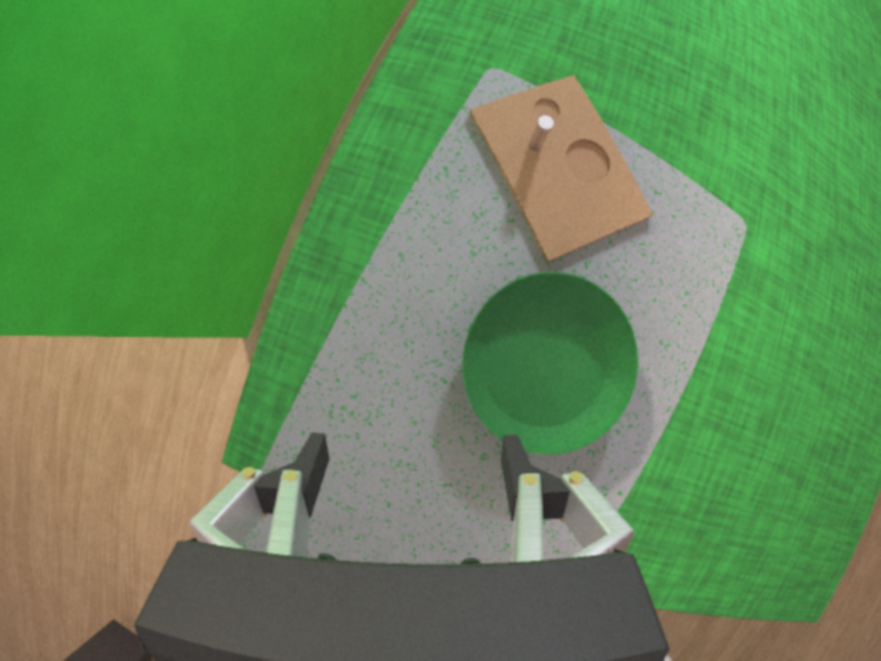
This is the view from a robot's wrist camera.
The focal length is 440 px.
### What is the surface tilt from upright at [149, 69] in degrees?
0

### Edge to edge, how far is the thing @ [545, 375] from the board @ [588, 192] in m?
0.018

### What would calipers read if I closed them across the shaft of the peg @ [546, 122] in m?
0.010

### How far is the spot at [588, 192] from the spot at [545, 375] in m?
0.139

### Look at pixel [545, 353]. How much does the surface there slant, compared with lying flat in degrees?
0

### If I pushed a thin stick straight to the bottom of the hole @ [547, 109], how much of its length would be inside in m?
0.004

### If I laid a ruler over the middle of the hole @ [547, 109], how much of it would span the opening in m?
0.021

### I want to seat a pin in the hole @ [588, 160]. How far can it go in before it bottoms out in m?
0.005

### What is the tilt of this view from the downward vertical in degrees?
1

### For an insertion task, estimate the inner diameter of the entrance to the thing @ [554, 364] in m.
0.119

